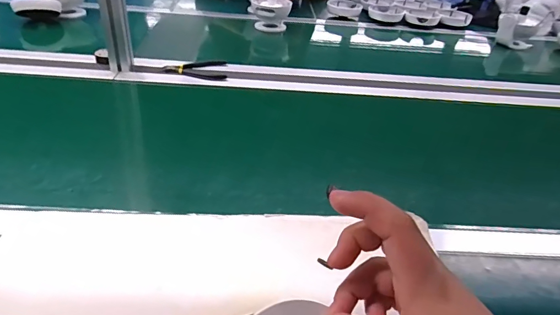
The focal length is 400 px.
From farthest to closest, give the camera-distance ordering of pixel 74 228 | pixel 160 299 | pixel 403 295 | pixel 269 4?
pixel 269 4, pixel 74 228, pixel 160 299, pixel 403 295

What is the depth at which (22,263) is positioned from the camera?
1.401 ft

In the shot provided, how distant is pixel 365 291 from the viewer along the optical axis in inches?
9.05

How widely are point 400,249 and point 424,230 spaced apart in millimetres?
342

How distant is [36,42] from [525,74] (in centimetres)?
165.3

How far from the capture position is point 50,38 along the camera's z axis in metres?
1.16

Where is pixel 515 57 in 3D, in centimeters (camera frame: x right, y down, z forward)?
(75.5, -32.0, 129.3)

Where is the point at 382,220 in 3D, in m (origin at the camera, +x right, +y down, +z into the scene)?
(0.049, 0.030, 0.192)

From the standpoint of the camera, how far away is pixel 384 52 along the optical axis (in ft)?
4.86

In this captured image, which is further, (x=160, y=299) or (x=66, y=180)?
(x=66, y=180)

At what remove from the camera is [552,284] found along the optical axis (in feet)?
1.52

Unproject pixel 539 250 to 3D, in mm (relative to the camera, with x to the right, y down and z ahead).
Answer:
(334, 120, 519)

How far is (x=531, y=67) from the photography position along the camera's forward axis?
1.46 meters

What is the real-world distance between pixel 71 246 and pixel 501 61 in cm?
131.6

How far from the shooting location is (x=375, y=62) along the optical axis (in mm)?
1518

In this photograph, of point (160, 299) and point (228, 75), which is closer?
point (160, 299)

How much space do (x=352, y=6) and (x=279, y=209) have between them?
3.501 ft

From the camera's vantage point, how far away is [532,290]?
45.0cm

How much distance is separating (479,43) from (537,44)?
25.9cm

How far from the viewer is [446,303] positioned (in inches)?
7.04

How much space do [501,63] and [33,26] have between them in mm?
1405

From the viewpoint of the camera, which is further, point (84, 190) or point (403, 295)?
point (84, 190)

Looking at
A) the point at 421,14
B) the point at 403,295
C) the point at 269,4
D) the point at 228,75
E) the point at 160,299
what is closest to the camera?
the point at 403,295
